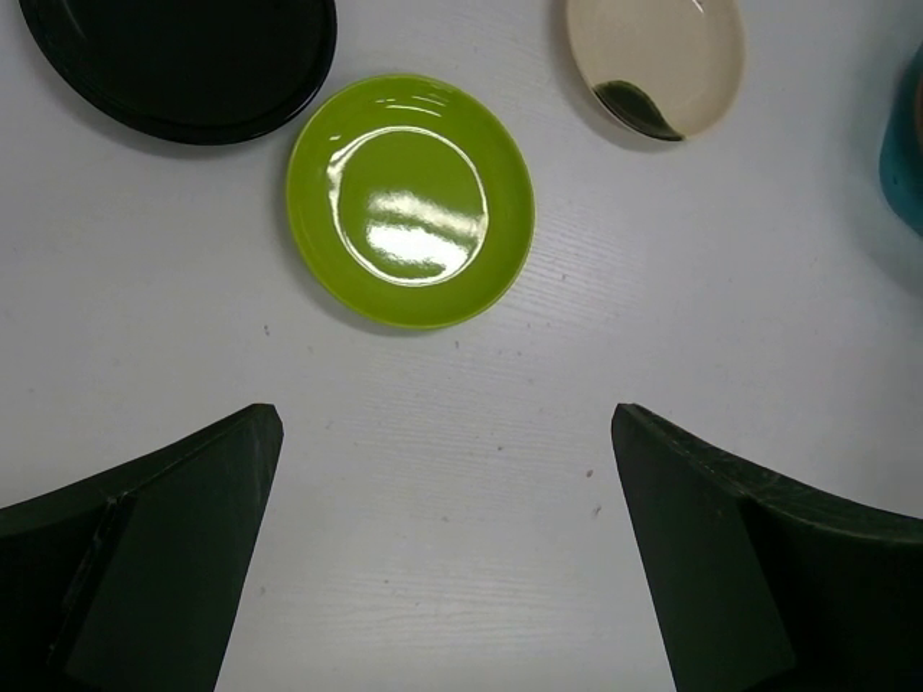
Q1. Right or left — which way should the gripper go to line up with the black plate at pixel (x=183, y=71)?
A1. left

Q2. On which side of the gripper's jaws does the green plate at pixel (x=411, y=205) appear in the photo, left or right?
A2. left

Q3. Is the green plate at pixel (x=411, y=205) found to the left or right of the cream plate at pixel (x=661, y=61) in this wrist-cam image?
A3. left

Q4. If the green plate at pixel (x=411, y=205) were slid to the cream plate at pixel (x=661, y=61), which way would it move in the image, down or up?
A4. up

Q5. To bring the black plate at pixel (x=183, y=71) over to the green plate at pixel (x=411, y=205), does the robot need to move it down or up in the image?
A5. down

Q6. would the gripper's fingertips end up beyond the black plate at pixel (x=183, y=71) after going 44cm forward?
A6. yes

